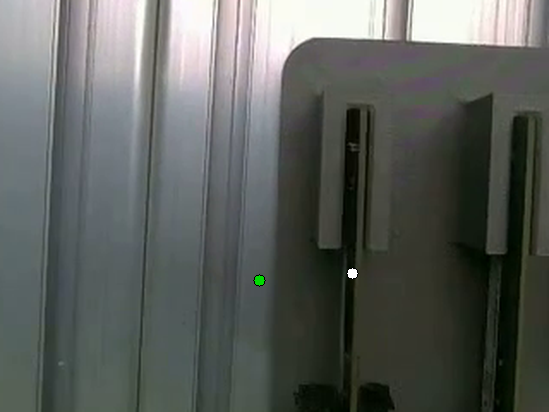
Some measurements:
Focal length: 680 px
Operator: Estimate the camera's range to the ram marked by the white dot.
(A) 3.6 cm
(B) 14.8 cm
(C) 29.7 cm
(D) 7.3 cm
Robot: B
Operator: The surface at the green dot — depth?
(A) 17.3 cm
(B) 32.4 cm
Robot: A
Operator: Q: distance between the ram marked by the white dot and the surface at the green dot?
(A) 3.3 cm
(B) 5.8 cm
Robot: A
